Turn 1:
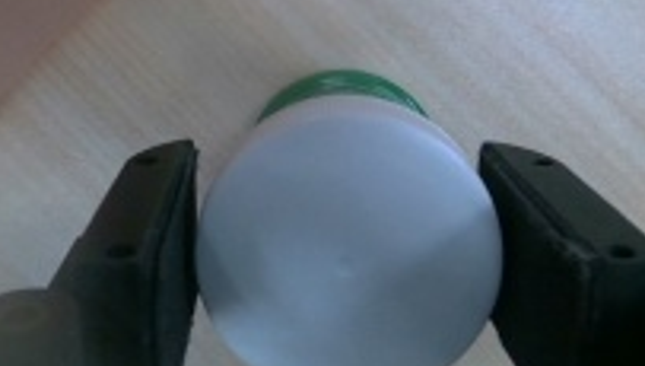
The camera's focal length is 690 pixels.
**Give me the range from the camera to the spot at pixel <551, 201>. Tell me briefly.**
Somewhere near 9 cm.

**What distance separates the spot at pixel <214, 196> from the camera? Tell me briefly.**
9 cm, roughly.

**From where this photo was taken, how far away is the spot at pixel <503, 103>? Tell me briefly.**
14 cm from the camera.

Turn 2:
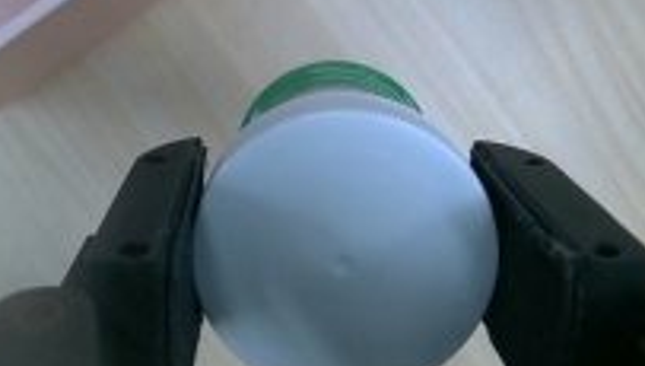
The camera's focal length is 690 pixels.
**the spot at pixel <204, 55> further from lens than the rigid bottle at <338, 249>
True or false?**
true

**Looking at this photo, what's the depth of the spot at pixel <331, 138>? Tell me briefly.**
Looks like 8 cm.

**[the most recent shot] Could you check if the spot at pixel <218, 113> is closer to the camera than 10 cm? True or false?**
false

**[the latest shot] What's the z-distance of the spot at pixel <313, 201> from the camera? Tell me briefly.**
8 cm, roughly.

